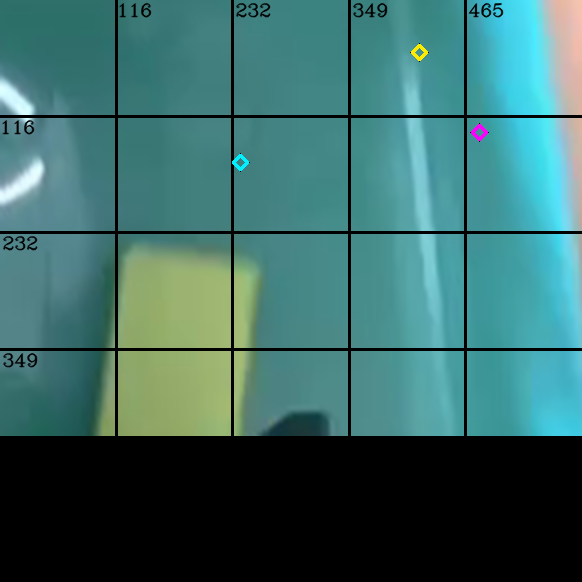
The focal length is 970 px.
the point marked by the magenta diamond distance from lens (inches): 9.3
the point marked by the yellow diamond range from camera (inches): 10.1
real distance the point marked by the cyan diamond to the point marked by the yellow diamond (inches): 2.2
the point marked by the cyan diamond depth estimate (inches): 9.5
